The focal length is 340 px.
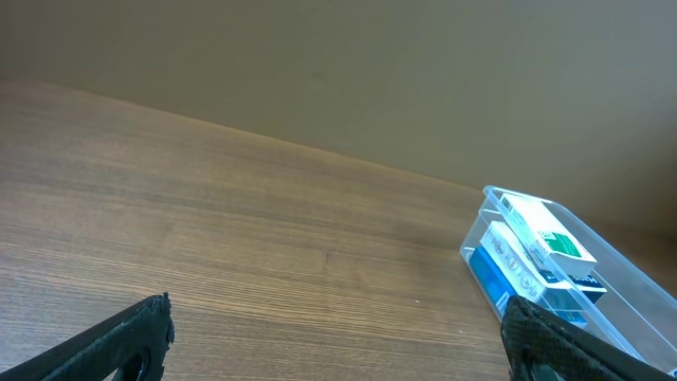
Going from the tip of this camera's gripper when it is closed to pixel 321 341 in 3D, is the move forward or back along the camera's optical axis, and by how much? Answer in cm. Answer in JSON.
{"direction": "forward", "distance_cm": 19.2}

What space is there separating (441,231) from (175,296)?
36.6cm

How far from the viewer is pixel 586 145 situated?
2.157 ft

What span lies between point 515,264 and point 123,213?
414mm

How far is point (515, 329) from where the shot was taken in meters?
0.089

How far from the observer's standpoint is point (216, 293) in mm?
296

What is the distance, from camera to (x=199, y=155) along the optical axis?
0.483 m

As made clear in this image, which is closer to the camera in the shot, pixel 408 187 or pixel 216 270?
pixel 216 270

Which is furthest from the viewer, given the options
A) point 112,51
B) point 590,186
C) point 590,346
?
point 590,186

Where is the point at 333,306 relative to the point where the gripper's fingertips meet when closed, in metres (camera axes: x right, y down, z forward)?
(-0.005, 0.075, 0.229)

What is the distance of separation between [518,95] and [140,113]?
2.060 ft

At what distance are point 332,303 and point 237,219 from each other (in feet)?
0.478

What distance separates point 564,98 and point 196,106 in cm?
63.6

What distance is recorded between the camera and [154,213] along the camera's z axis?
35.7 centimetres

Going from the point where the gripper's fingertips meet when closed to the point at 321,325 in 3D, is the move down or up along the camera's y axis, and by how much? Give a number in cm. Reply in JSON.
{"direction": "down", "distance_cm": 8.4}

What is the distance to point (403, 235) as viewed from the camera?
46.8 cm

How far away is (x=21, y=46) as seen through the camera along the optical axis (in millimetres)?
498

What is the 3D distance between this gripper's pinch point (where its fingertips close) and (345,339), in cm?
22.2

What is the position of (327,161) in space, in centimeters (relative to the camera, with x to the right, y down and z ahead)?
(-2.1, -5.1, 59.2)

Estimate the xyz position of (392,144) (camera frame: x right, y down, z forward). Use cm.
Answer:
(9.7, -8.6, 62.9)

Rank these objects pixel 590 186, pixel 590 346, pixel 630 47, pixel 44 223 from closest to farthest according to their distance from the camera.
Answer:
pixel 590 346 → pixel 44 223 → pixel 630 47 → pixel 590 186

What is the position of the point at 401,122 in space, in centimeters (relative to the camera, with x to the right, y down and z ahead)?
(10.9, -12.2, 60.7)

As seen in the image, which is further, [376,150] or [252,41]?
[376,150]

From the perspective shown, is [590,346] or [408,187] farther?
[408,187]

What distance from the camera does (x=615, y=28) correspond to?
1.780ft

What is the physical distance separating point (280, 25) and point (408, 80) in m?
0.220

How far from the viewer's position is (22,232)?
0.289 meters
